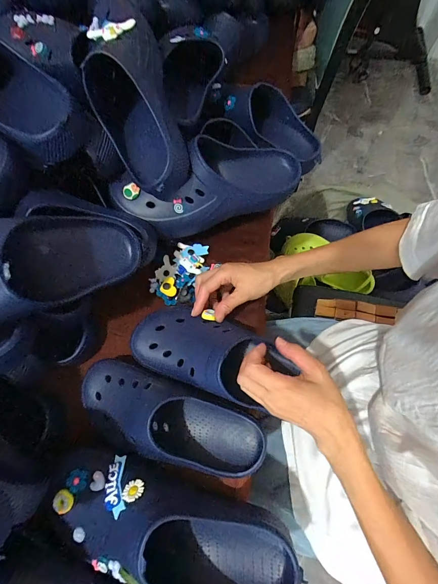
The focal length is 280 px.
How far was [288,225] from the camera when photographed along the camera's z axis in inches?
39.39

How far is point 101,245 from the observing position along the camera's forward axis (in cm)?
37.3

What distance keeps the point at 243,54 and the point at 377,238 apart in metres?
0.592

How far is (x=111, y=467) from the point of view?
0.340 m

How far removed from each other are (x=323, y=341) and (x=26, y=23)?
70.9 cm

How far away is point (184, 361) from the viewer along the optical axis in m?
0.374

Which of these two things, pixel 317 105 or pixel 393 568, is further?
pixel 317 105

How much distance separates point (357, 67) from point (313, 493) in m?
1.924

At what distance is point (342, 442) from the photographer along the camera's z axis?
295 mm

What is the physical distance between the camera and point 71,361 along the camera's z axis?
425 millimetres

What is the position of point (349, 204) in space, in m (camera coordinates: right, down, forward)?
(0.453, -0.303, 0.984)

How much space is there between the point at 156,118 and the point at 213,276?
0.721 ft

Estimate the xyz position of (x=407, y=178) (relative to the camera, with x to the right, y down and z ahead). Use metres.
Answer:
(0.885, -0.530, 1.325)

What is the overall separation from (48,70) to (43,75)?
0.130 meters

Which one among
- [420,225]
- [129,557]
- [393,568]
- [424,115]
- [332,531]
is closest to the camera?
[393,568]

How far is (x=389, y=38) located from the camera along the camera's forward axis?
4.847 ft

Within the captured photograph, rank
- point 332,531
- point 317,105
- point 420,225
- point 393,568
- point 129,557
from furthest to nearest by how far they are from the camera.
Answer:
point 317,105 > point 332,531 > point 420,225 > point 129,557 > point 393,568

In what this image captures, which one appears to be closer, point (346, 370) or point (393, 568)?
point (393, 568)

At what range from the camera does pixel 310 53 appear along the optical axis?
2.742ft

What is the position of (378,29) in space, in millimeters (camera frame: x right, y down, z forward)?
(781, -1284, 1385)

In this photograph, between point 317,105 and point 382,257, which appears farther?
point 317,105

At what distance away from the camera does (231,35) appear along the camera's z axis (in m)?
0.642

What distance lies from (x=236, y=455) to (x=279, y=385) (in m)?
0.146
